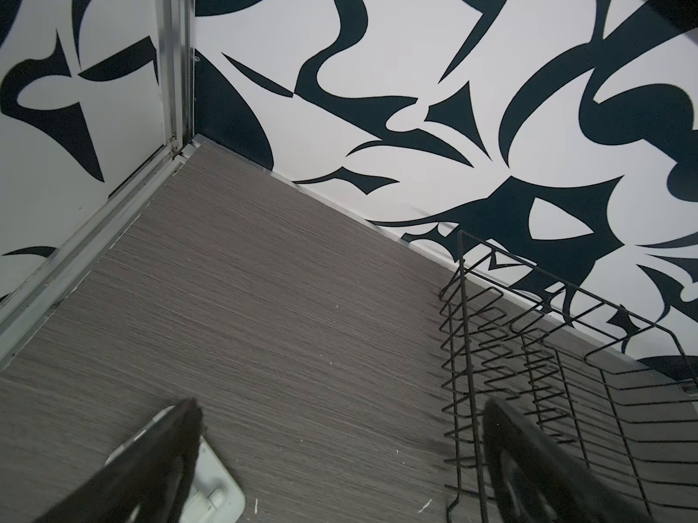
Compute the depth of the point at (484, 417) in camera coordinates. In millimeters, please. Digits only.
88
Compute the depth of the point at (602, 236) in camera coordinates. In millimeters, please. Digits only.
483
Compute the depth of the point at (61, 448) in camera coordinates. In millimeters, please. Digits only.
239
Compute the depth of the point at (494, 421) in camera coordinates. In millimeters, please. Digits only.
82
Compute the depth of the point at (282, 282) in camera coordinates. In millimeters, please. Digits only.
393
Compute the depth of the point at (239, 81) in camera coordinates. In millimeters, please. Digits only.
403
